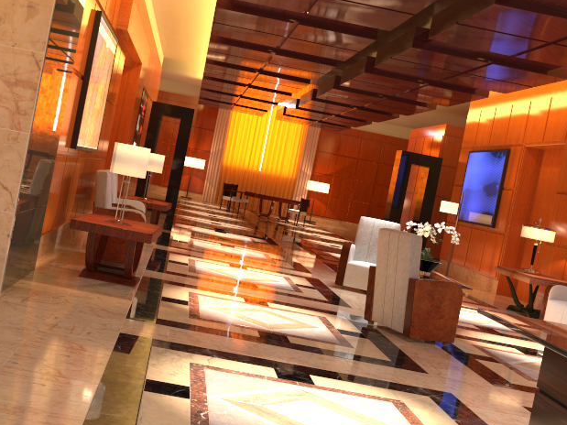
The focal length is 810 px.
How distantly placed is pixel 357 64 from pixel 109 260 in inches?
293

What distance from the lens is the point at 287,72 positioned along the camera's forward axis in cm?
1542

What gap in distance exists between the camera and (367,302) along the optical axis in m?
8.00

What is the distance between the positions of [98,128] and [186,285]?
284 centimetres

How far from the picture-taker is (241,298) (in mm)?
8039

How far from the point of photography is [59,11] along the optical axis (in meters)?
6.01

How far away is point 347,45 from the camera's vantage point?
11.5m

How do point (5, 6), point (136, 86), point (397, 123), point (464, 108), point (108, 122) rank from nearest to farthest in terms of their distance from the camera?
1. point (5, 6)
2. point (108, 122)
3. point (136, 86)
4. point (464, 108)
5. point (397, 123)

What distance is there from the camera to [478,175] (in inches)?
638

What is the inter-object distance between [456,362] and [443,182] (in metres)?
14.8

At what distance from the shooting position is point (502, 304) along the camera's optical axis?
12.9 m

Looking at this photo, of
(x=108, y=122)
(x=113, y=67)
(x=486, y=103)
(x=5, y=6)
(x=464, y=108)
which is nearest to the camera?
(x=5, y=6)

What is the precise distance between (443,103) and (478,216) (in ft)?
7.42

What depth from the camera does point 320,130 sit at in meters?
30.6

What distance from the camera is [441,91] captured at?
14.2 metres

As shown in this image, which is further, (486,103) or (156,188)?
(156,188)

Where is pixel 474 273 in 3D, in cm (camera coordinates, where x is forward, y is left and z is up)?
(1576, -360, -115)

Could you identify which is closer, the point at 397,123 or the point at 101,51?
the point at 101,51

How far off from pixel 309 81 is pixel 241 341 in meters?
11.2

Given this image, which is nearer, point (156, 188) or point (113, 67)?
point (113, 67)

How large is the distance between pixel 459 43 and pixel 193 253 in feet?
14.7

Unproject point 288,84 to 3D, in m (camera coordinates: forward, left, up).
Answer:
(17.23, -0.09, 2.71)

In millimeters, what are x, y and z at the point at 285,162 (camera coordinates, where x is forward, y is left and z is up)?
(30411, -60, 1870)
